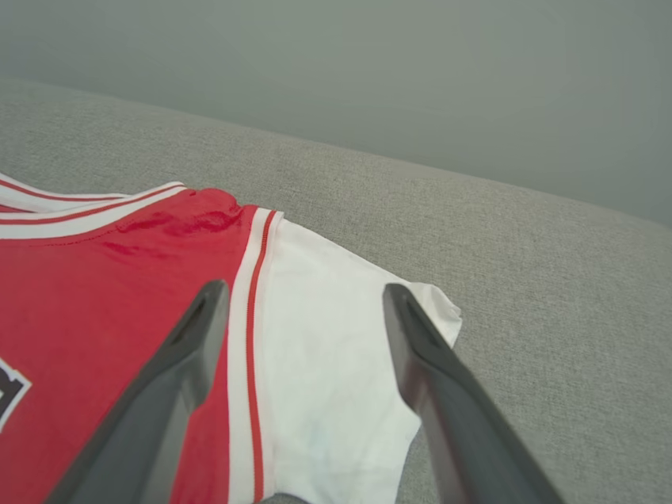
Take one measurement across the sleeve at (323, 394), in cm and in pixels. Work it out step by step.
Physical span ≈ 12.7 cm
Opposite edges: (288, 493), (372, 264)
Span in the image = √((372 − 288)² + (493 − 264)²) = 244 px
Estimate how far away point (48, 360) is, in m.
0.154
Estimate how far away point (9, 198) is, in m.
0.224
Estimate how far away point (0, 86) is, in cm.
33.4
